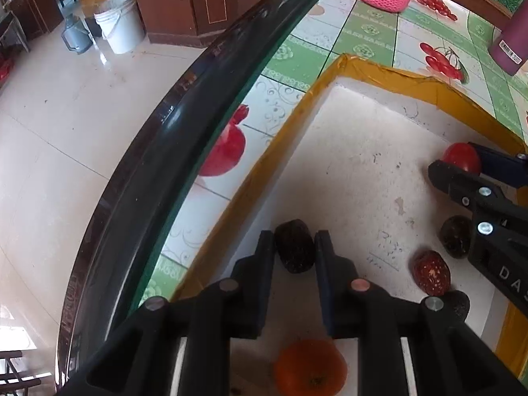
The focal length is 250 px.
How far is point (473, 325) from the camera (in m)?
0.110
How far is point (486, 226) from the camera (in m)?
0.076
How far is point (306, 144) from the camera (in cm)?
15.3
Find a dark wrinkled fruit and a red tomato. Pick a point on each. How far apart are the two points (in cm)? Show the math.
Dark wrinkled fruit: pixel (295, 251), depth: about 11.2 cm
Red tomato: pixel (462, 158), depth: about 12.5 cm
Gap across the image: about 11.4 cm
Depth gap = 12.5 - 11.2 = 1.3 cm
Straight-line distance = sqrt(gap across the image^2 + depth gap^2) = sqrt(11.4^2 + 1.3^2) = 11.5 cm
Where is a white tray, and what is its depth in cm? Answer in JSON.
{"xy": [380, 76], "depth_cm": 15.3}
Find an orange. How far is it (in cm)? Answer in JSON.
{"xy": [310, 371], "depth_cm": 8.1}
